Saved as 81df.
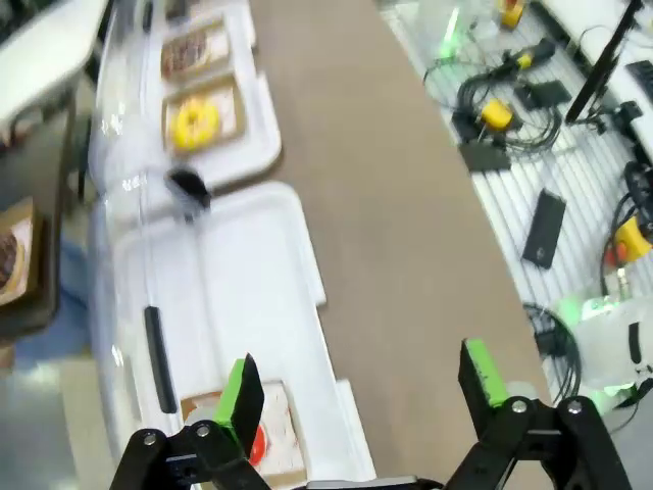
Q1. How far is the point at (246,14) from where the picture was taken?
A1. Roughly 0.697m from the viewpoint.

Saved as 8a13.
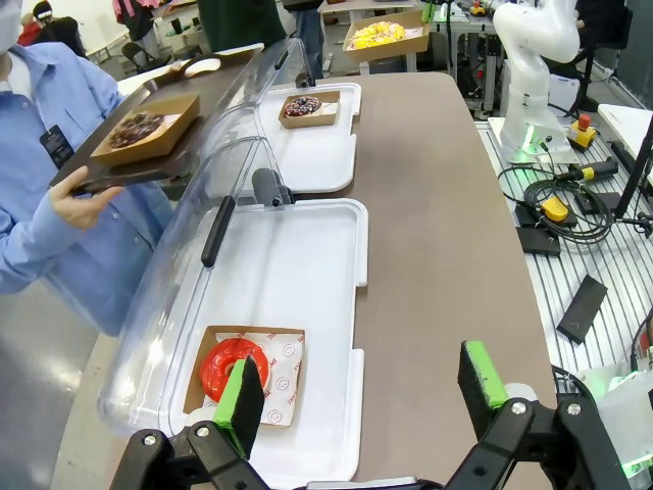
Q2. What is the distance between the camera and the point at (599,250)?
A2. The point at (599,250) sits about 0.745m away.

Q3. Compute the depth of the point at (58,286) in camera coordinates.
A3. About 0.497m.

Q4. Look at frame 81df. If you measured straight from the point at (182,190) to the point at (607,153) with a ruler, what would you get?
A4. I'd say 0.976m.

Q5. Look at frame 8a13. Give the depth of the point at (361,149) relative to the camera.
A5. 0.797m or so.

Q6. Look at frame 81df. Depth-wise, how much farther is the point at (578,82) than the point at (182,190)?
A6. 0.379m more distance.

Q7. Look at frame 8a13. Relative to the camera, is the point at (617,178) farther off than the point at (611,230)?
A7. yep

